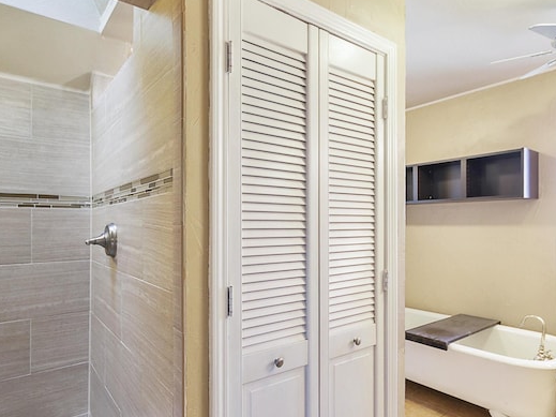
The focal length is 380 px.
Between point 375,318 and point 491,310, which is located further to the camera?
point 491,310

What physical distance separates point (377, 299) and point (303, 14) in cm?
116

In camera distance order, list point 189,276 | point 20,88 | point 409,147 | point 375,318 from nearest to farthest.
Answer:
point 189,276
point 375,318
point 20,88
point 409,147

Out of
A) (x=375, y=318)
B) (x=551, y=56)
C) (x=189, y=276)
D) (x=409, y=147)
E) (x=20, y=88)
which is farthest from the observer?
(x=409, y=147)

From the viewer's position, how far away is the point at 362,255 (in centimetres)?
157

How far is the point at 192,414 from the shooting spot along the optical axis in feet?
3.62

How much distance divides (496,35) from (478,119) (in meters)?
1.05

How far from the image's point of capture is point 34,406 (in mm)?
2090

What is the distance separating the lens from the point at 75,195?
2.22 meters

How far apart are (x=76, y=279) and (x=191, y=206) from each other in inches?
59.4

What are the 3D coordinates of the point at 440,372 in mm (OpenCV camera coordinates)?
(1143, 1154, 2692)

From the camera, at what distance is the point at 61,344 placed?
2164 millimetres

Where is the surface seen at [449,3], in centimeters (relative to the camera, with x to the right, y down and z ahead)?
(88, -106, 199)

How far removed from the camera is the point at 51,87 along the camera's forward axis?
2142 millimetres

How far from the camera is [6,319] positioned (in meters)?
2.01

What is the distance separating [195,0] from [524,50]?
240cm

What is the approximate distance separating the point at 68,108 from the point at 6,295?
1.10 m

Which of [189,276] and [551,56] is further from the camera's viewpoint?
[551,56]

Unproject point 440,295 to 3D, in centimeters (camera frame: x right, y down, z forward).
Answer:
(150, 80, 354)

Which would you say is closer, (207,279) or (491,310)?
(207,279)

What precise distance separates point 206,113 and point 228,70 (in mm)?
154

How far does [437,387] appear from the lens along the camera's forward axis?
8.98ft

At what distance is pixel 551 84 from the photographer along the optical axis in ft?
9.46
